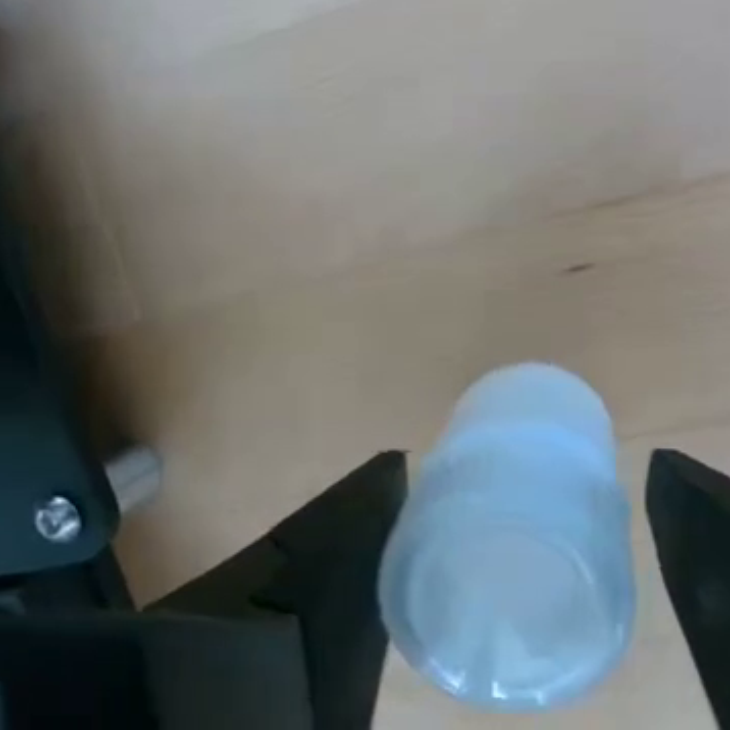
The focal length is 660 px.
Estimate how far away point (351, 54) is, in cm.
12.7
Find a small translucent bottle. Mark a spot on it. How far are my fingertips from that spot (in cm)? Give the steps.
Where the fingertips would meet: pixel (519, 485), depth ≈ 11.0 cm
Small translucent bottle: pixel (512, 529), depth ≈ 7.6 cm
Ahead = object depth - fingertip depth = 7.6 - 11.0 = -3.4 cm
Right of the fingertips ≈ -0.4 cm
Down from the fingertips ≈ -0.1 cm
Distance = √(ahead² + right² + down²) = √((-3.4)² + (-0.4)² + (-0.1)²) = 3.4 cm
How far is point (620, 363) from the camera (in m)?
0.133
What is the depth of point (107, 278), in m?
0.148
